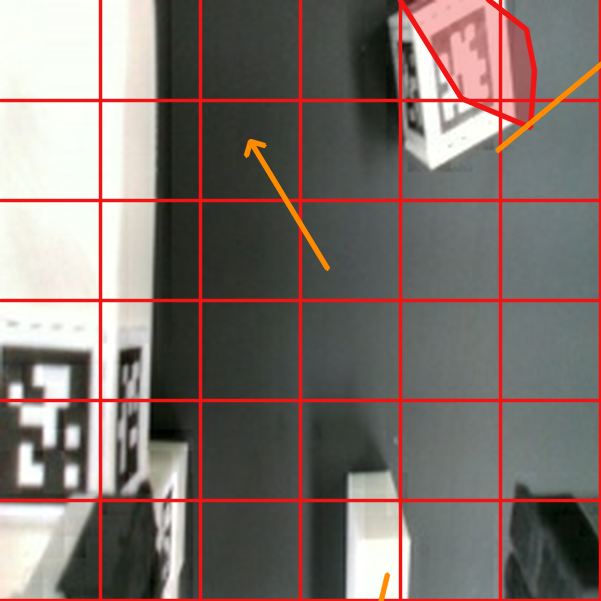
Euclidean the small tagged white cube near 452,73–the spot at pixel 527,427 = 117 millimetres
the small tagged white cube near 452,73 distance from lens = 147 millimetres
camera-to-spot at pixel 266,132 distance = 173 millimetres
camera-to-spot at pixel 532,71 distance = 178 millimetres
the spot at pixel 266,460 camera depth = 199 millimetres
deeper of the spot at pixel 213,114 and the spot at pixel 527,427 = the spot at pixel 527,427
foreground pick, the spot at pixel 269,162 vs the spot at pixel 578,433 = the spot at pixel 269,162
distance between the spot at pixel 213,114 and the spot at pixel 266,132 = 22 millimetres
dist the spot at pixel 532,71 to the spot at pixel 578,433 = 106 millimetres
